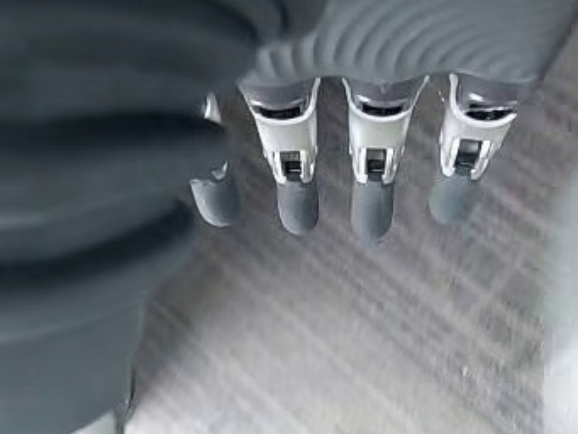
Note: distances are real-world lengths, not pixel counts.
distance between pixel (366, 407) and pixel (365, 151): 22.9 inches
distance between pixel (433, 336) and pixel (470, 321): 2.0 inches
distance between pixel (566, 2) and pixel (370, 61): 1.2 inches
camera depth of pixel (450, 339): 24.7 inches
more remote of pixel (365, 151) and pixel (433, 336): Pixel (433, 336)
distance from camera to pixel (566, 2): 3.3 inches
pixel (366, 407) z distance from camera: 26.8 inches
which farther pixel (370, 61) or pixel (470, 321): Pixel (470, 321)
